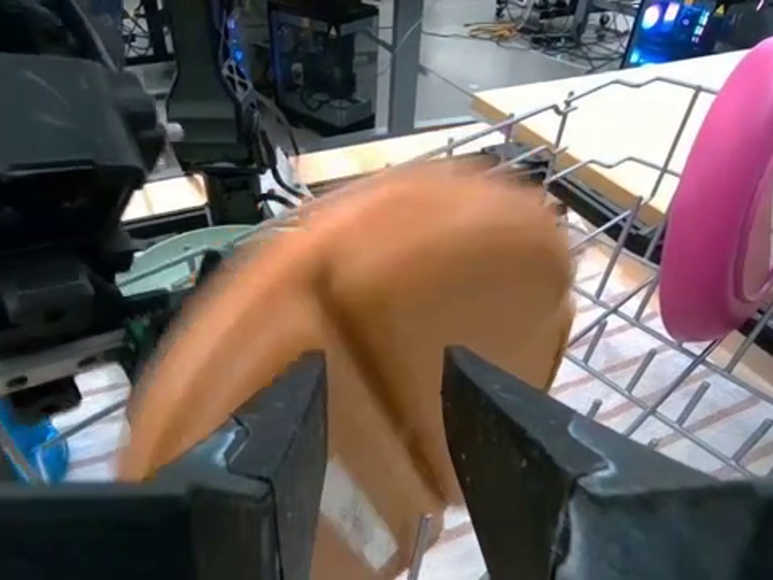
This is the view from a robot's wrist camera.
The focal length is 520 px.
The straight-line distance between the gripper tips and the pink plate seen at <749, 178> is 0.270 m.
